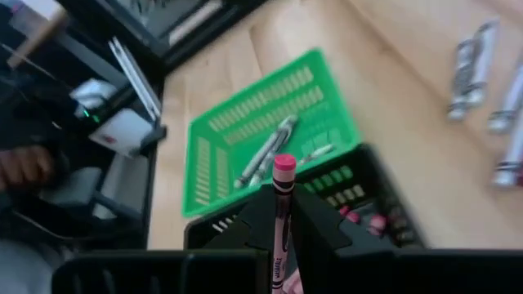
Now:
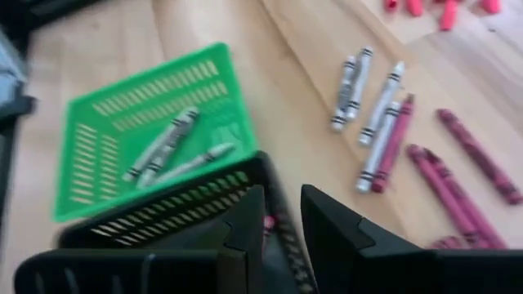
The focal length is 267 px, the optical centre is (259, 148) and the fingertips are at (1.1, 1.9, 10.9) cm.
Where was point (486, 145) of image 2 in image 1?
out of view
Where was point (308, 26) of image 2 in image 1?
[407, 17]
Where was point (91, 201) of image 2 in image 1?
[209, 203]
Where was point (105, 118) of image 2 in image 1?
[218, 133]
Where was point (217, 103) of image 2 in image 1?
[315, 108]
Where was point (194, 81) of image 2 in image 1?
[291, 90]
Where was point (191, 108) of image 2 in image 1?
[290, 116]
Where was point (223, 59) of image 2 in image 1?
[318, 63]
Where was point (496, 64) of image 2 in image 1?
out of view
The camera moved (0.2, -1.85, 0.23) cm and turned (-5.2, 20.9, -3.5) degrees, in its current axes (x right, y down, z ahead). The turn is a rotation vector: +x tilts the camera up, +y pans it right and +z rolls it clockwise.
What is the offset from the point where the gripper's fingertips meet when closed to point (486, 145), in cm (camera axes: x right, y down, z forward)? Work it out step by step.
Match in image 1: out of view, so can't triangulate
Estimated depth ≈ 19.4 cm
Right of the camera ≈ 16.7 cm
Down from the camera ≈ -0.2 cm
Offset = (right, down, depth) - fingertips = (16.7, -0.2, 19.4) - (1.1, 1.9, 10.9) = (15.6, -2.1, 8.5) cm
Would the fingertips close on that exact spot? no
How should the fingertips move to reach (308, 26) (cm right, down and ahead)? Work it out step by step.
Match in image 1: (407, 17)
Lens distortion: small
Without the rotation = (407, 17) rotated by (5.2, -20.9, 3.5) degrees = (308, 10)
Shift in y = 10 - 26 = -16 px
Pixels from centre = 10 - 148 = -138 px
Depth = (focal length · move down - pixels from centre · move ahead) / shift = (267 · (-1.85) - (-138) · 0.23) / (-16) = (-493.95 - (-31.74)) / (-16) = -462.21 / (-16) = 28.9 cm
Right of the camera ≈ 5.3 cm
Down from the camera ≈ -13.4 cm
Offset = (right, down, depth) - fingertips = (5.3, -13.4, 28.9) - (1.1, 1.9, 10.9) = (4.2, -15.3, 18.0) cm
Would the fingertips close on that exact spot? no
